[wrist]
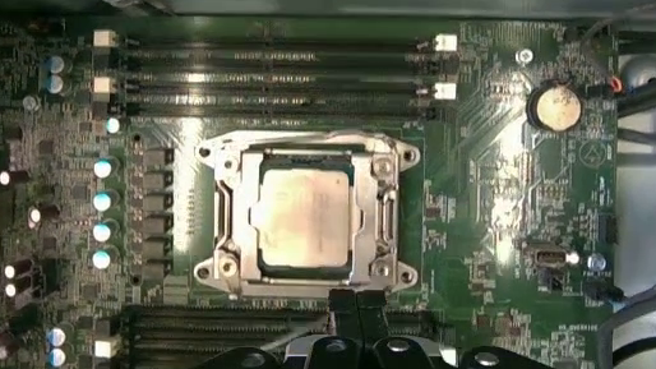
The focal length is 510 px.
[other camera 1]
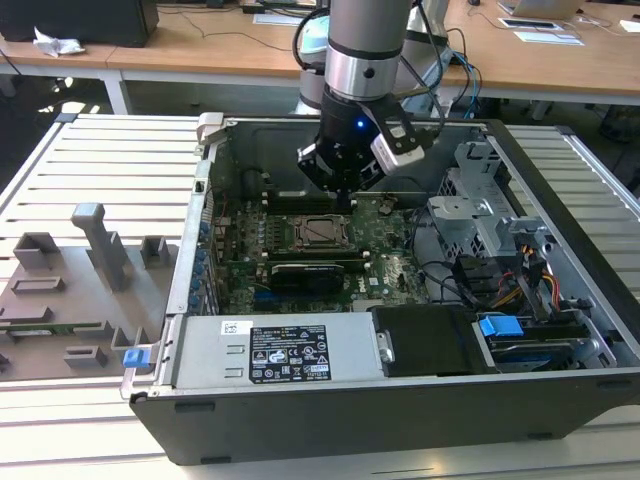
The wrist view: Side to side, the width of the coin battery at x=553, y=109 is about 2.5cm.
